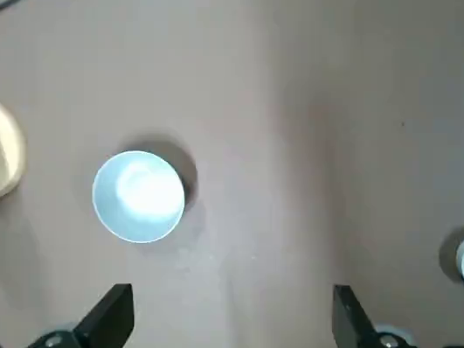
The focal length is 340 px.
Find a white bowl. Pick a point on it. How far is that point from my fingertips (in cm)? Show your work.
Where the fingertips would meet: at (235, 289), depth ≈ 15.6 cm
White bowl: at (137, 196), depth ≈ 46.9 cm
Ahead = object depth - fingertip depth = 46.9 - 15.6 = 31.3 cm
Right of the fingertips ≈ -15.2 cm
Down from the fingertips ≈ -2.8 cm
Total distance = √(ahead² + right² + down²) = √(31.3² + (-15.2)² + (-2.8)²) = 34.9 cm
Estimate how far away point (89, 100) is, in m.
0.460
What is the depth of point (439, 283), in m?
0.471
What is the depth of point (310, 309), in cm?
48.6
